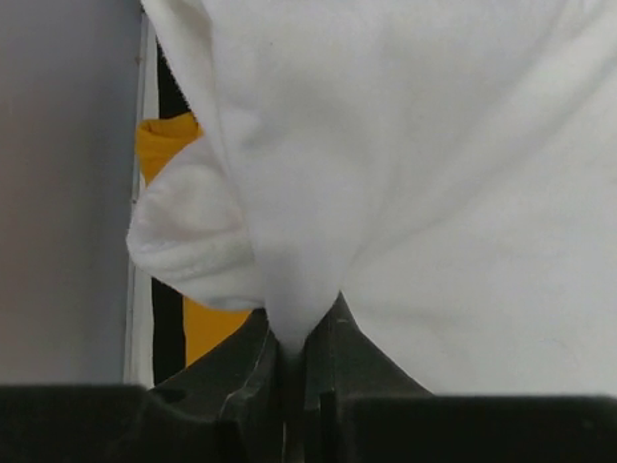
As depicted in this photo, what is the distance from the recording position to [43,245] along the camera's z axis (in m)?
0.29

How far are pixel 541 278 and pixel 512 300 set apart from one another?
1.6 centimetres

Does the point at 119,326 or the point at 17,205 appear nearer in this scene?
the point at 17,205

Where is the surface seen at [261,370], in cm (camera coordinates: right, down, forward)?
(-0.8, 2.3, 8.8)

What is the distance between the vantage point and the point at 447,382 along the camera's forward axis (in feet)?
0.72

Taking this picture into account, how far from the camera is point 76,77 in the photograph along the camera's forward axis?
1.002 ft

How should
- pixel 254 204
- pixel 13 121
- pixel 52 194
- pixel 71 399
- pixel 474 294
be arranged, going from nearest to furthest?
pixel 71 399 → pixel 254 204 → pixel 474 294 → pixel 13 121 → pixel 52 194

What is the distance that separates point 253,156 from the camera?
118mm

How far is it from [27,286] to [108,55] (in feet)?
0.50

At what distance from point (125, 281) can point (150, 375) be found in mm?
72

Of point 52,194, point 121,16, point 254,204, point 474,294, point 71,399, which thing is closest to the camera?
point 71,399

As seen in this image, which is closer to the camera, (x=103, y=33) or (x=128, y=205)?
(x=103, y=33)

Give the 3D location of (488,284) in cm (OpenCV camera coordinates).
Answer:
(7.4, 2.2, 21.2)

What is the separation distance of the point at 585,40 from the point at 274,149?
12.1cm

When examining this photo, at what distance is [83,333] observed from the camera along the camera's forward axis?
0.34 metres

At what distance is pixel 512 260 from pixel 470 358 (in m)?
0.05

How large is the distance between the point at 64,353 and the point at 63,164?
11.4cm

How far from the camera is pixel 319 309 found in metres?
0.12

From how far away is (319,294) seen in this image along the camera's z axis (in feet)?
0.38

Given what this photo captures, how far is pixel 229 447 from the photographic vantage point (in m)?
0.06

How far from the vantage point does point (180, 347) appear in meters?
0.33

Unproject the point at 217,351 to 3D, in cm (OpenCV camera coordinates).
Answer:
(-1.7, 2.2, 9.6)

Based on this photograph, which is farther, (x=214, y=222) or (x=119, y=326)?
(x=119, y=326)
